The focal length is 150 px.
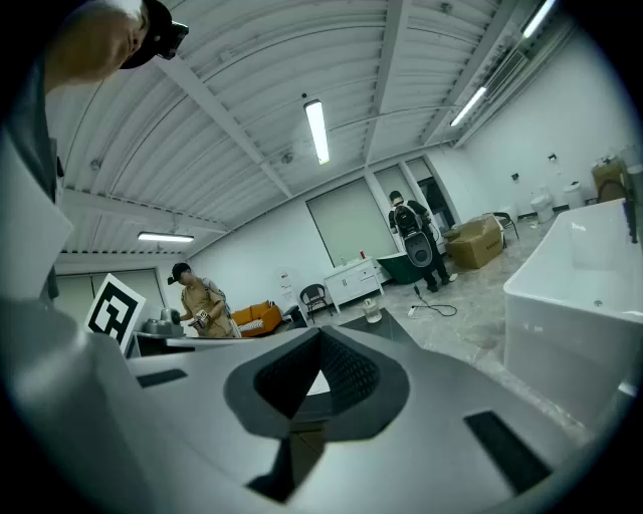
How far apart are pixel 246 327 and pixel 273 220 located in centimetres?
261.4

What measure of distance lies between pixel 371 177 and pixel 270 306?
13.158ft

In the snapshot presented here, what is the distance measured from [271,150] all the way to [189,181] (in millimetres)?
1338

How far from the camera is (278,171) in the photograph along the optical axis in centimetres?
259.4

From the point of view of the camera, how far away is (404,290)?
253.6 cm

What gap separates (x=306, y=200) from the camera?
3.557 meters

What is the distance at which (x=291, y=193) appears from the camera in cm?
333.0

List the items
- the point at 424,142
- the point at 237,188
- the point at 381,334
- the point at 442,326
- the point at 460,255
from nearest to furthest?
the point at 381,334, the point at 442,326, the point at 460,255, the point at 237,188, the point at 424,142

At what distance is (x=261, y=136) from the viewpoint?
1.662 m

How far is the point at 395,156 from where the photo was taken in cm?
327.9

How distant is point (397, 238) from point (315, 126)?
2.794 m

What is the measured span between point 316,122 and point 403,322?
262.0cm

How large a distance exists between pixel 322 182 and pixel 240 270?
297.5 centimetres

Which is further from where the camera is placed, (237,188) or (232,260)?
(232,260)

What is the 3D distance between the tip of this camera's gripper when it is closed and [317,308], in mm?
3539

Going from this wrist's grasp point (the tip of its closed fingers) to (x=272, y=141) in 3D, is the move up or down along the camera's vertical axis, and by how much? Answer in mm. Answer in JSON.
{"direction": "up", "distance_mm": 1678}

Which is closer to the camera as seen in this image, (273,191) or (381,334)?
(381,334)

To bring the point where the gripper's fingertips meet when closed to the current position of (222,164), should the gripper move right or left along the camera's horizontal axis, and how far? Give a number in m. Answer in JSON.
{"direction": "left", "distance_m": 1.428}

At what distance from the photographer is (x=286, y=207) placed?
11.736 feet

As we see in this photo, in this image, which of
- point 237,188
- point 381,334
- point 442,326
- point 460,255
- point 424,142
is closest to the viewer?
point 381,334

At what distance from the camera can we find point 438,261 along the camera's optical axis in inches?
76.48

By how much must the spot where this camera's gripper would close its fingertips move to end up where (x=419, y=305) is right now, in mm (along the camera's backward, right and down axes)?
(-1711, 1346, 654)

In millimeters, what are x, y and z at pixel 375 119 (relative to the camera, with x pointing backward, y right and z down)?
(-1897, 861, -2162)

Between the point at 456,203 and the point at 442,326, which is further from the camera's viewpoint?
the point at 456,203

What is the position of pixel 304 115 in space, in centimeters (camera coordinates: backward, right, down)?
(-160.3, -22.2, -184.1)

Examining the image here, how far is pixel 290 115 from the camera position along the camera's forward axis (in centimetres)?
152.6

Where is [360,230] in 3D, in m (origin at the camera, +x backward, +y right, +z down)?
(-3.504, 0.909, -0.563)
